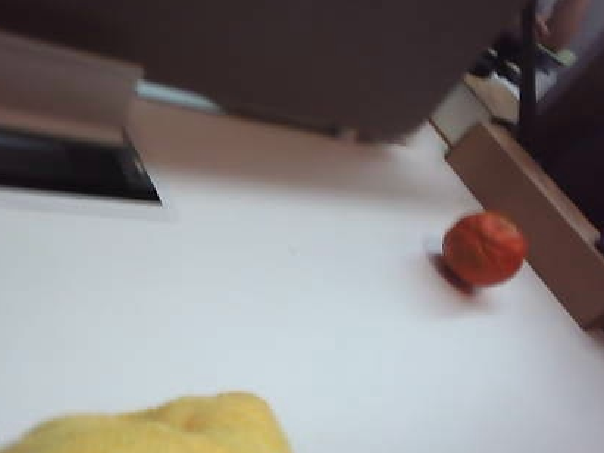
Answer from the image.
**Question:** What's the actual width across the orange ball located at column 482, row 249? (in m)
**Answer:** 0.073 m

